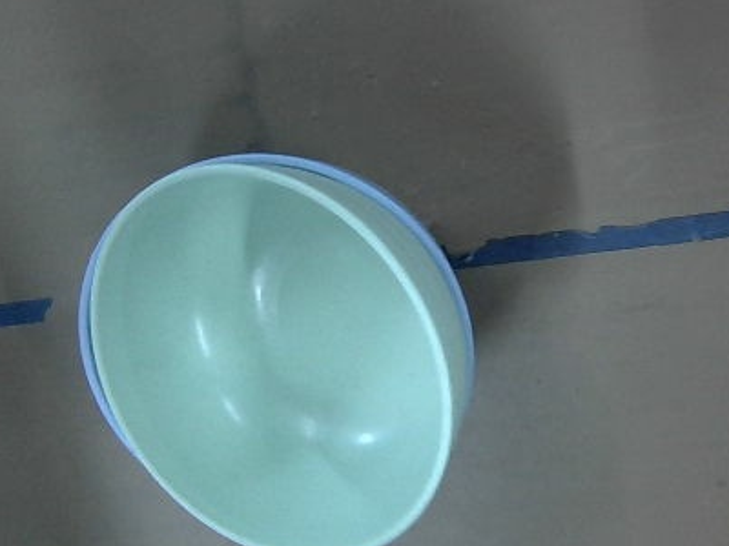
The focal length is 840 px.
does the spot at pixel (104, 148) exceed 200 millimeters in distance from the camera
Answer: Yes
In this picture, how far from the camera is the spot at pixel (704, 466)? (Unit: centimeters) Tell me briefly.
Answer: The spot at pixel (704, 466) sits 32.5 centimeters from the camera.
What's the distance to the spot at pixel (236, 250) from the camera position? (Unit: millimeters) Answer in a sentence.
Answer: The spot at pixel (236, 250) lies at roughly 321 millimeters from the camera.
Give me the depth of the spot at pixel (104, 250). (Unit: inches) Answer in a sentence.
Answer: Seen from the camera, the spot at pixel (104, 250) lies at a depth of 11.2 inches.
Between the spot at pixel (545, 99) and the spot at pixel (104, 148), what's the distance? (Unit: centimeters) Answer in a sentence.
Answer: Measured in 3D, the distance from the spot at pixel (545, 99) to the spot at pixel (104, 148) is 16.9 centimeters.
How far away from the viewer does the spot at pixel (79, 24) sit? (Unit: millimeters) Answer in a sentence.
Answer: The distance from the camera to the spot at pixel (79, 24) is 323 millimeters.
